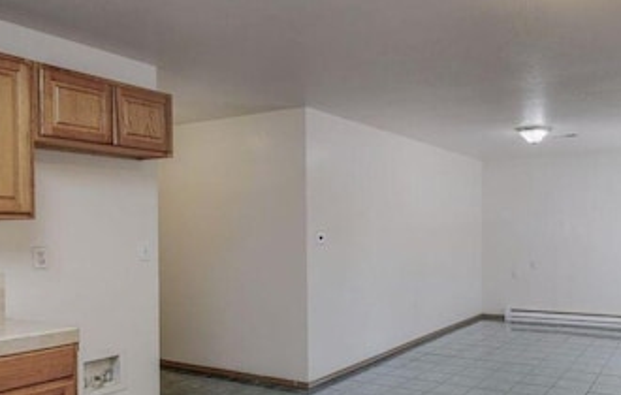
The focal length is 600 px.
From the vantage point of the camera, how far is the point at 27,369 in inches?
96.8

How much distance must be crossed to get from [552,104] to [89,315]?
3.96m

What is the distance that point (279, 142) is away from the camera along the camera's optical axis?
17.3 ft

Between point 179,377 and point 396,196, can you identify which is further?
point 396,196

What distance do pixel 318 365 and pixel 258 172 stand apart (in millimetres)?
1784

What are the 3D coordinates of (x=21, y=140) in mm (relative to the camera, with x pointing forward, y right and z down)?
(2881, -1374, -265)

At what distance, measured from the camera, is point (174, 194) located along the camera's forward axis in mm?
5884

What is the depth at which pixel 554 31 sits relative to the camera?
3312 millimetres

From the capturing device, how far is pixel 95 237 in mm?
3540

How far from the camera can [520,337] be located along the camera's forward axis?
7.37 metres

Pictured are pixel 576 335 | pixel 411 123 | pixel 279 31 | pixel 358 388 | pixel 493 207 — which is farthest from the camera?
pixel 493 207

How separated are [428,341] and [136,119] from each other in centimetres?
482

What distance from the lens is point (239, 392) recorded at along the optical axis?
16.2 ft

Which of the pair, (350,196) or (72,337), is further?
(350,196)

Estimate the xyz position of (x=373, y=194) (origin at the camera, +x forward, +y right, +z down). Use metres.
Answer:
(6.18, 0.64, -0.01)

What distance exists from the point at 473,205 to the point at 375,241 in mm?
3205

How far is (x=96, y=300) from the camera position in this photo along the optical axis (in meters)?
3.52

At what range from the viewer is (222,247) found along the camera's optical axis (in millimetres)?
5554

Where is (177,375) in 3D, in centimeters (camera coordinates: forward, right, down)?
(558, -127, 170)

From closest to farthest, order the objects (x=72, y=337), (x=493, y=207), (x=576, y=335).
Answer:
1. (x=72, y=337)
2. (x=576, y=335)
3. (x=493, y=207)

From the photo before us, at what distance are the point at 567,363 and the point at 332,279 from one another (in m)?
2.60

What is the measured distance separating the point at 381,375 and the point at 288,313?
1.15 m

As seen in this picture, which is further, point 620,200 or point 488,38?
point 620,200
